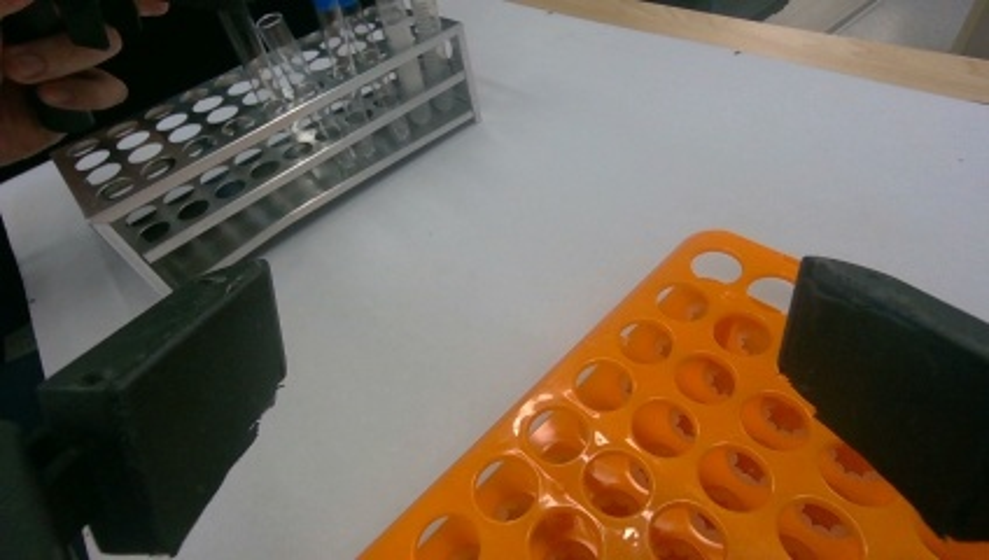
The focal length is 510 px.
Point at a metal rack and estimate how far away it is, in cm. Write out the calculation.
Pixel: (220, 131)
Edges: (95, 229), (466, 58)
Span in pixels = sqrt((466 - 95)^2 + (229 - 58)^2) = 409 px
Physical span: about 24.1 cm
Depth = focal length * physical span / span in pixels = 510 * 24.1 / 409 = 30.1 cm
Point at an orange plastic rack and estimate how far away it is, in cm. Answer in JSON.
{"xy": [661, 456], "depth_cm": 14.8}
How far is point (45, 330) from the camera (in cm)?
30.5
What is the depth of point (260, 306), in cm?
7.8
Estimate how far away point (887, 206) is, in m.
0.26
